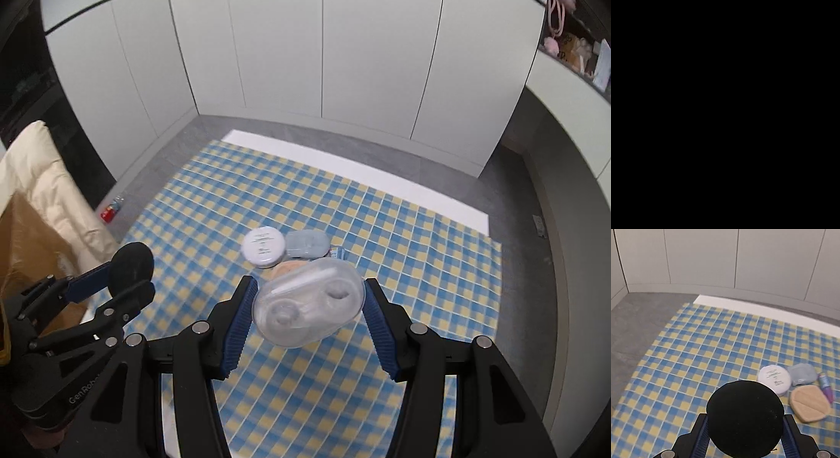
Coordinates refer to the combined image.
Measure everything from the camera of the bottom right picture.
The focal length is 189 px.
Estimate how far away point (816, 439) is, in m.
0.265
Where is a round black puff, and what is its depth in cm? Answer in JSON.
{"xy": [744, 419], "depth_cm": 11.6}
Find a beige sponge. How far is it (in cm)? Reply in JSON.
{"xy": [810, 404], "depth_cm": 27.8}
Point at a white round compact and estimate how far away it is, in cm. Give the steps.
Pixel: (773, 375)
Endpoints: (761, 368), (790, 388)
Size in the image = √((790 − 761)² + (388 − 368)²) = 35 px
Actual size ≈ 5.7 cm
Depth = focal length × actual size ÷ size in the image = 189 × 5.7 ÷ 35 = 30.8 cm
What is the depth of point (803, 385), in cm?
29.9
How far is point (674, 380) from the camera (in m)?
0.305
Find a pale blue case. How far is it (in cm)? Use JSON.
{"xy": [802, 373], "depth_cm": 31.8}
